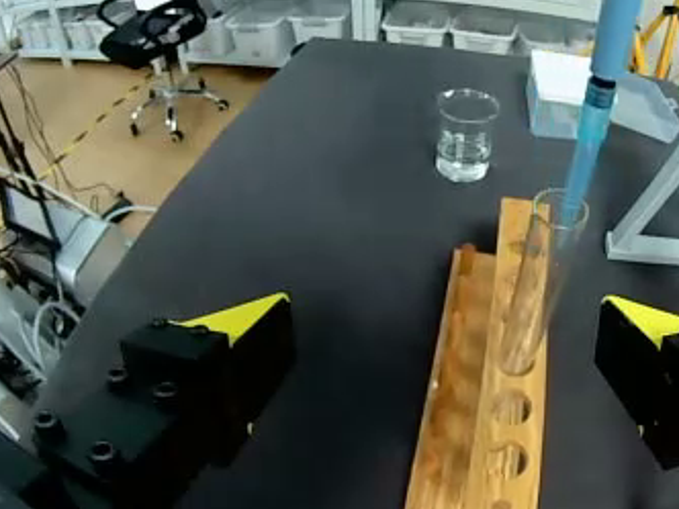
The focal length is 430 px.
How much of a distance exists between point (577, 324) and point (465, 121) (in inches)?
8.46

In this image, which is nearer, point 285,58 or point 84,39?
point 285,58

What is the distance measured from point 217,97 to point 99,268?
136.3 cm

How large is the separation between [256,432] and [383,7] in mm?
2102

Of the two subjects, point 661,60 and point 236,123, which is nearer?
point 236,123

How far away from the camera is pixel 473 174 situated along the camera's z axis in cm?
44.0

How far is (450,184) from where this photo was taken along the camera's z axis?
0.448 meters

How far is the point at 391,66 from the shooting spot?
0.637 m

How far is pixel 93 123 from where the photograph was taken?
2.124 m

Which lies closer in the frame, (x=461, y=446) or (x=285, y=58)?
(x=461, y=446)

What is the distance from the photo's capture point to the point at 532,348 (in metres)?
0.204

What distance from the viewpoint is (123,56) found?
1596 mm

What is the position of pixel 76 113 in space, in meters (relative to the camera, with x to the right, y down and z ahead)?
(-1.688, -0.716, 2.231)

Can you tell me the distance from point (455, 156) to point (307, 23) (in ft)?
5.943

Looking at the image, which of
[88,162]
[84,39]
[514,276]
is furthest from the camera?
[84,39]

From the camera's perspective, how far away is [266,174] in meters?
0.487

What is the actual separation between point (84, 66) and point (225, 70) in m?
1.416

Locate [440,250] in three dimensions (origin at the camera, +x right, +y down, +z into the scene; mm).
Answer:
(93, -3, 392)

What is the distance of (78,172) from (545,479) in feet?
7.154

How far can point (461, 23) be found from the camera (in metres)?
1.792

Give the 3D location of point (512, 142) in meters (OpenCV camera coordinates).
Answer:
(0.210, -0.135, 0.483)

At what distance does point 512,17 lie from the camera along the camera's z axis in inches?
67.88

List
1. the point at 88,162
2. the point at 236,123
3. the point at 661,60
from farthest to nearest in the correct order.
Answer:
1. the point at 88,162
2. the point at 661,60
3. the point at 236,123
